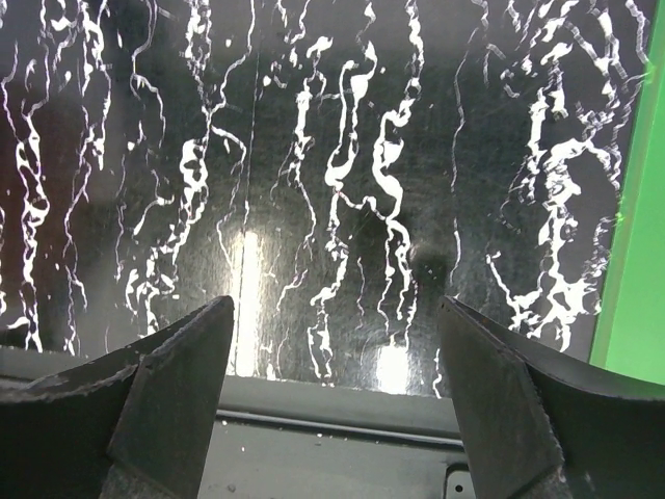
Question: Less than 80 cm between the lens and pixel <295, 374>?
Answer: yes

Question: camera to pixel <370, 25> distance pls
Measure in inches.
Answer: about 13.2 in

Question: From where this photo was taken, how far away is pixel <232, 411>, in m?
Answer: about 0.365 m

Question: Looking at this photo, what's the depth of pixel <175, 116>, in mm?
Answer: about 358 mm

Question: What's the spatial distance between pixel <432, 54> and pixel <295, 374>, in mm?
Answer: about 290 mm

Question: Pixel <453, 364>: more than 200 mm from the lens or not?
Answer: no

